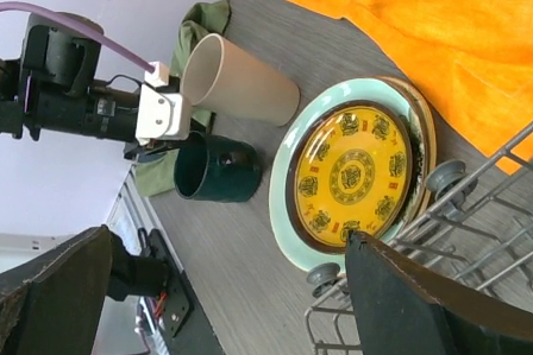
[request] Give me the longest visible dimension of the dark teal mug. Give it in mm. No need to be exact. Return JSON.
[reply] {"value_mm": 118}
[request] How wide is the dark teal mug where the fingers would close on it, in mm? No need to be exact. Return JSON.
[reply] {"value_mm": 80}
[request] Tell me: the beige cup or the green cloth at (206, 17), which is nearer the camera? Return JSON.
[reply] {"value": "beige cup"}
